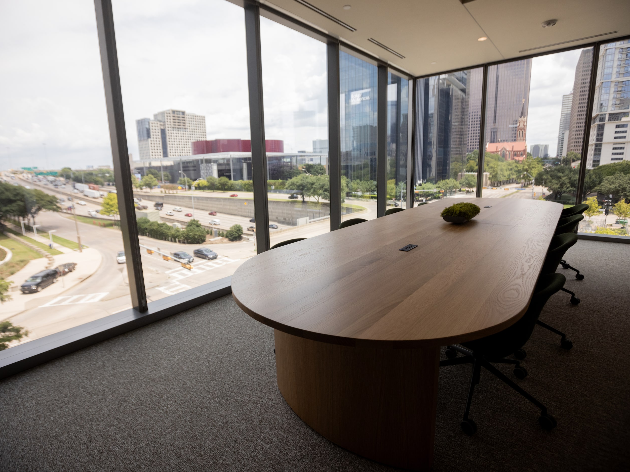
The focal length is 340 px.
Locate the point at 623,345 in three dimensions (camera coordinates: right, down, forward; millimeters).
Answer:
(2344, 833, 2610)

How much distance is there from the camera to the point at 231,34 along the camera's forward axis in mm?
3788

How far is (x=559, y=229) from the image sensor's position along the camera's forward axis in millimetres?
3298

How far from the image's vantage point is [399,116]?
7.14m

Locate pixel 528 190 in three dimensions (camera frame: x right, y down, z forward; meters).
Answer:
(4.00, -0.85, 6.37)

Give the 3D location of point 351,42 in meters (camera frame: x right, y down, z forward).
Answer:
(0.55, -2.95, 5.14)

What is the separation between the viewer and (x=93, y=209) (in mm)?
2874

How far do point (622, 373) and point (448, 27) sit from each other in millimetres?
4474

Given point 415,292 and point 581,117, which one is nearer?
point 415,292

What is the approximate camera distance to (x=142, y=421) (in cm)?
193

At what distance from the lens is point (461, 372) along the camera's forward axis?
92.2 inches

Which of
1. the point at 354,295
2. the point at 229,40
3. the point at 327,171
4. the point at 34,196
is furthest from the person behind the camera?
the point at 327,171

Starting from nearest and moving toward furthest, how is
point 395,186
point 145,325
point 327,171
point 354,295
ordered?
1. point 354,295
2. point 145,325
3. point 327,171
4. point 395,186

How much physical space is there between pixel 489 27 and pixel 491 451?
520 centimetres

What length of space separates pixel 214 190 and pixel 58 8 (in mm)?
2017

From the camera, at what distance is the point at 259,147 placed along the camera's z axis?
395 cm

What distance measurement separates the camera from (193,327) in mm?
3077

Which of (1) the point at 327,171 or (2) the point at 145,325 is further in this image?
(1) the point at 327,171

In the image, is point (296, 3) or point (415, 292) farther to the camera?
point (296, 3)

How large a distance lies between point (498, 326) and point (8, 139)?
10.9 ft

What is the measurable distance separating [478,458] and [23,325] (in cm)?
319

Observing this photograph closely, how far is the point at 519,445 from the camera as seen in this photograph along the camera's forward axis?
5.65 ft

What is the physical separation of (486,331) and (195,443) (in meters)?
1.57
